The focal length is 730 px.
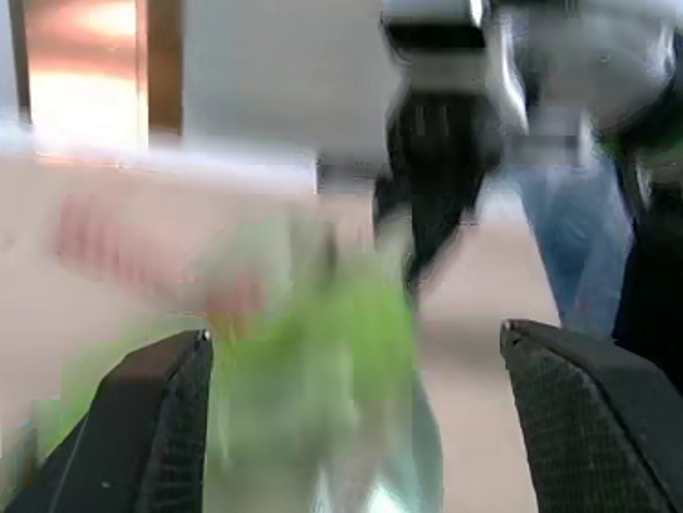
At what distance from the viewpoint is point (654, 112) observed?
35.0 centimetres

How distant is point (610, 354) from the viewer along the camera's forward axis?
8.2cm

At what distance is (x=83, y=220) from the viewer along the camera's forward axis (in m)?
0.558

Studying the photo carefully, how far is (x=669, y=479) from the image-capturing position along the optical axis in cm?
6.2

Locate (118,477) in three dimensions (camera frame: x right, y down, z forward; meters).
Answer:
(-0.020, 0.020, 0.063)

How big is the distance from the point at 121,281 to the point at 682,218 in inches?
13.70

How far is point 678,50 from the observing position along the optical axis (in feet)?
1.115

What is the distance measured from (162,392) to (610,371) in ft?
0.155

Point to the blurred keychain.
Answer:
[332, 376]

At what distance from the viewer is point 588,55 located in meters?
0.322

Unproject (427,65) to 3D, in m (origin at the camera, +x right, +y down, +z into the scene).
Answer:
(0.035, -0.079, 0.309)

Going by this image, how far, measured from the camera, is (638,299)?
0.947 meters

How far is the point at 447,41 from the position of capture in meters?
0.299

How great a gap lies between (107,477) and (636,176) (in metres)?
0.385
